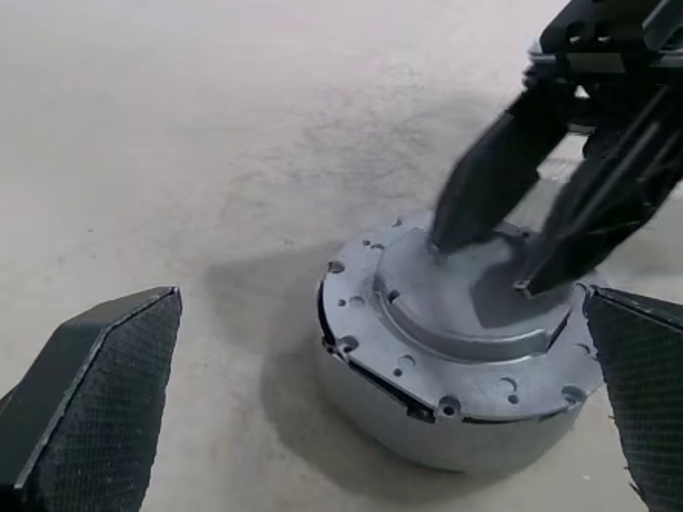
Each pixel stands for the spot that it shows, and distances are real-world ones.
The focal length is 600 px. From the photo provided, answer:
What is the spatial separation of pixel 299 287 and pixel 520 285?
0.301 ft

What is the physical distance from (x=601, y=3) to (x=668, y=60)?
0.03 metres

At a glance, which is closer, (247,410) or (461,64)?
(247,410)

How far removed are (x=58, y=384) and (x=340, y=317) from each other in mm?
113

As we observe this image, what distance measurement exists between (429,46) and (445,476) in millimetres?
341

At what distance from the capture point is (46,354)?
7.2cm

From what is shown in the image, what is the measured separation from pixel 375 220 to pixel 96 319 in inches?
7.43

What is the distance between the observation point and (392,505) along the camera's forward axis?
0.16 m

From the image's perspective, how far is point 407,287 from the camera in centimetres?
17.9

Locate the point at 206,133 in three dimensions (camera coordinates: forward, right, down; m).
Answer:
(0.319, -0.073, -0.067)

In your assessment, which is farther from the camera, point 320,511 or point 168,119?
point 168,119

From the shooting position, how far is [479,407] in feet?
0.49

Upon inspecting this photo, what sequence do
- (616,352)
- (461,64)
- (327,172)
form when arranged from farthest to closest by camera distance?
(461,64) → (327,172) → (616,352)

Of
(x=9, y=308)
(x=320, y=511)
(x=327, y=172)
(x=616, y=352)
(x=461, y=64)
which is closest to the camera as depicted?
(x=616, y=352)

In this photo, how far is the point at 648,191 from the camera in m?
0.16

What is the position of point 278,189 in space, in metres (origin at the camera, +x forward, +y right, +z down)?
(0.279, -0.030, -0.031)

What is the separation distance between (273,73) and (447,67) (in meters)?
0.12

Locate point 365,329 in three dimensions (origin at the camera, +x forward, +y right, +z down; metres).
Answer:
(0.171, 0.007, 0.021)

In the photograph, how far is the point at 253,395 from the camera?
18.7 cm

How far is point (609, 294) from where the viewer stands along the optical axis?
0.10m

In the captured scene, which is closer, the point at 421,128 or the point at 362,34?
the point at 421,128

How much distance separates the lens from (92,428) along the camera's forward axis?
0.07m

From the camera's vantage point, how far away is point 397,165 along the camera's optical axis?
0.982 feet
